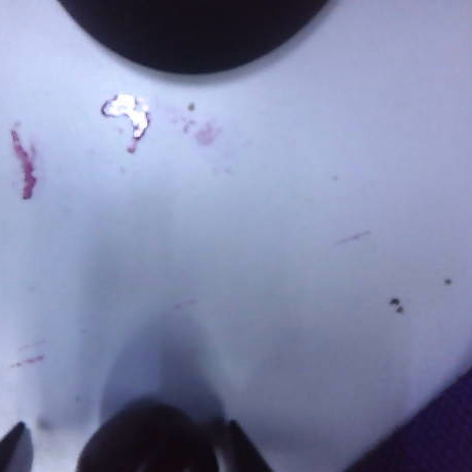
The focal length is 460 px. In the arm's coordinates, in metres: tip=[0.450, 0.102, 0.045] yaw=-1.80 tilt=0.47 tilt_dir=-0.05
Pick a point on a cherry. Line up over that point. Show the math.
Cherry: pixel (146, 450)
Going straight down, the gripper lands at: (127, 424)
Error right in the image ≈ 0.004 m
Error up in the image ≈ -0.001 m
Image right, in the arm's axes = (cos(yaw), sin(yaw)) = (cos(-1.80), sin(-1.80)) = (-0.227, -0.974)
Image up, in the arm's axes = (-sin(yaw), cos(yaw)) = (0.974, -0.227)
Move = error right × image right + error up × image up = 0.004 × (-0.227, -0.974) + (-0.001) × (0.974, -0.227) = (-0.002, -0.004) m
Target = tip + move = (0.450, 0.102) + (-0.002, -0.004) = (0.448, 0.098) m
Distance to move = √((-0.002)² + (-0.004)²) = 0.004 m
Lined up to begin with (within 0.02 m)? 0.004 < 0.02, so yes
